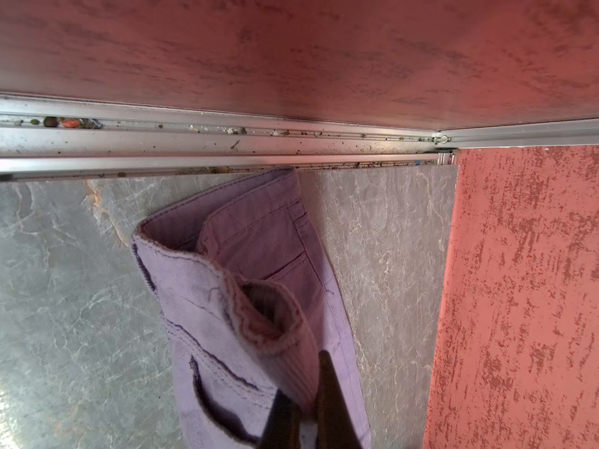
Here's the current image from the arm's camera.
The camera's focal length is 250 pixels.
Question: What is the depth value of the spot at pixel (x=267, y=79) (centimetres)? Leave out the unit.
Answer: 14.7

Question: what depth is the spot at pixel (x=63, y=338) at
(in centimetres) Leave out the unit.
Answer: 19.7

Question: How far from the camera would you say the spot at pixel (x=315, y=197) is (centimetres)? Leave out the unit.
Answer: 30.4

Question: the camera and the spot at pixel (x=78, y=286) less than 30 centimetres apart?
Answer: Yes.

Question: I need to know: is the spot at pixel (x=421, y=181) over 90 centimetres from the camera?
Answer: No.

